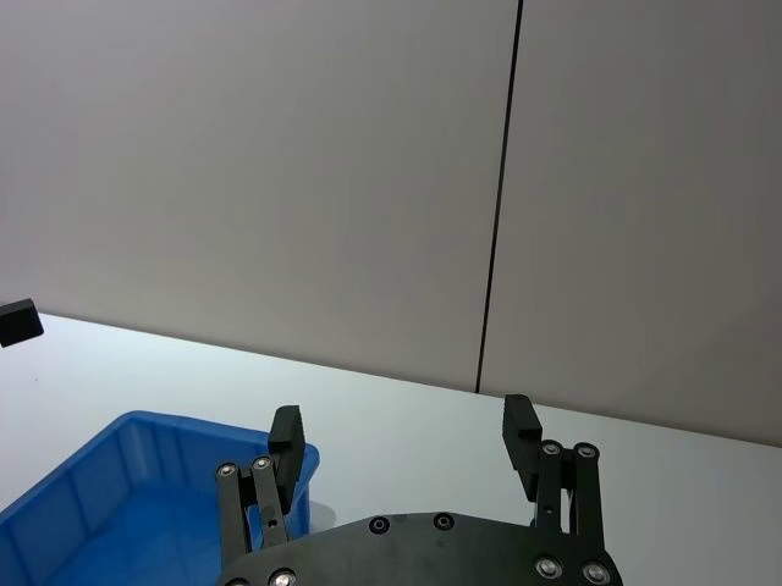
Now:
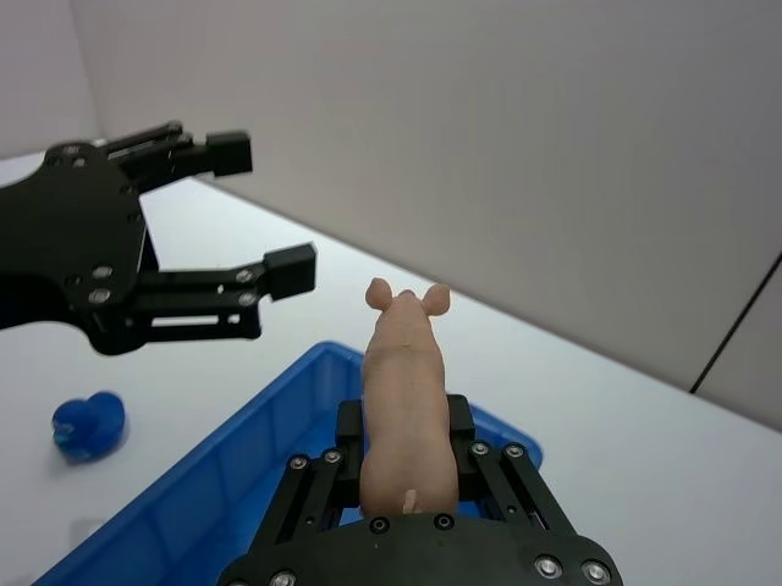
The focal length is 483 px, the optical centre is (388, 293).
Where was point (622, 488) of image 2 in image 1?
[415, 477]
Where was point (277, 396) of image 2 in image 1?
[78, 466]
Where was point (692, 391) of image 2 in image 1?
[476, 391]
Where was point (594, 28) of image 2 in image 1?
[319, 128]
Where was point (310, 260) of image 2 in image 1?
[31, 309]
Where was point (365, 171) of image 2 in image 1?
[178, 266]
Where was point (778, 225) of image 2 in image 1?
[479, 246]
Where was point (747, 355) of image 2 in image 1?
[498, 349]
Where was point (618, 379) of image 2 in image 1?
[416, 394]
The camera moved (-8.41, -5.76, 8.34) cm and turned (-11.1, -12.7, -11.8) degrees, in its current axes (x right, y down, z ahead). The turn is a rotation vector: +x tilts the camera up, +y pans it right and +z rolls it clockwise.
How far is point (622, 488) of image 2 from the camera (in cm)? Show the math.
Same point in image 1: (415, 477)
Lens distortion: small
With the camera's turn undone = (415, 477) rotated by (11.1, 12.7, 11.8) degrees = (492, 392)
Parallax in x = 492 - 622 = -130 px
Pixels from centre = 492 - 388 = 104 px
Depth = (focal length * move right - pixels from centre * move ahead) / parallax = (483 * (-8.41) - 104 * 8.34) / (-130) = (-4062.03 - 867.36) / (-130) = -4929.39 / (-130) = 37.9 cm
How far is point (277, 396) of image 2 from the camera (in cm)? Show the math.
Same point in image 1: (78, 466)
Lens distortion: small
With the camera's turn undone = (78, 466) rotated by (11.1, 12.7, 11.8) degrees = (204, 307)
Parallax in y = 307 - 396 = -89 px
Pixels from centre = 307 - 293 = 14 px
Depth = (focal length * move down - pixels from centre * move ahead) / parallax = (483 * (-5.76) - 14 * 8.34) / (-89) = (-2782.08 - 116.76) / (-89) = -2898.84 / (-89) = 32.6 cm
